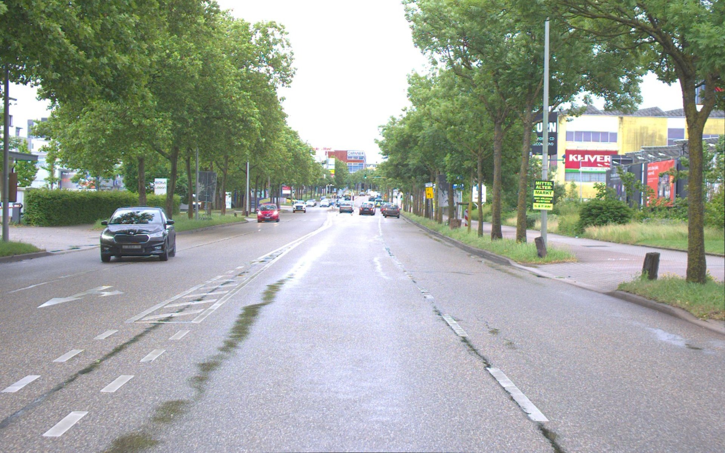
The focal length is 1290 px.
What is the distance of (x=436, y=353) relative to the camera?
44.0 feet

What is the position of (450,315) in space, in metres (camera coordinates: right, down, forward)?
(1.26, 1.29, 18.08)

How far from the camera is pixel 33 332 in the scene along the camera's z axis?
15.0 meters

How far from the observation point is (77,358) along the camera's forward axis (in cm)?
1244

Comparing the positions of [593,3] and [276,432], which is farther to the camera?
[593,3]

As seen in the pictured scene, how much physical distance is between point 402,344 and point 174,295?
742 cm

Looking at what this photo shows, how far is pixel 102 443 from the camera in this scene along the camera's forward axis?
26.8ft

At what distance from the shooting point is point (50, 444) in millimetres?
8052

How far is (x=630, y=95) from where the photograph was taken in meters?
42.9

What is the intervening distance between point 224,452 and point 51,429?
4.68 feet

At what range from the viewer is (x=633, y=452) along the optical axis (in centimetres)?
819

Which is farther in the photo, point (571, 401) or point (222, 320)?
point (222, 320)

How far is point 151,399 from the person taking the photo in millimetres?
10048

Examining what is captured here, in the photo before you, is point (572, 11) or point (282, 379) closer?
point (282, 379)

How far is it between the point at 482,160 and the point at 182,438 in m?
49.4

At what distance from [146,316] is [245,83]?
51365 mm

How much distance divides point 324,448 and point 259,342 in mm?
6199

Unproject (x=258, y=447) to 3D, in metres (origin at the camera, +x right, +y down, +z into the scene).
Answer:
(-0.64, 1.41, 8.12)

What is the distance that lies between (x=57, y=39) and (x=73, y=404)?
21.7 metres

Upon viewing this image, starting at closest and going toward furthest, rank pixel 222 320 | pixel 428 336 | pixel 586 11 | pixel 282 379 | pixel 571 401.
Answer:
pixel 571 401 → pixel 282 379 → pixel 428 336 → pixel 222 320 → pixel 586 11

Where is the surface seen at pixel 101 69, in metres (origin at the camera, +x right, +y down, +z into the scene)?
(-5.75, -3.35, 28.69)

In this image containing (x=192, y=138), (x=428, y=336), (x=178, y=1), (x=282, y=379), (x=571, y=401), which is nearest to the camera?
(x=571, y=401)

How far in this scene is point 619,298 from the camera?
2187 centimetres
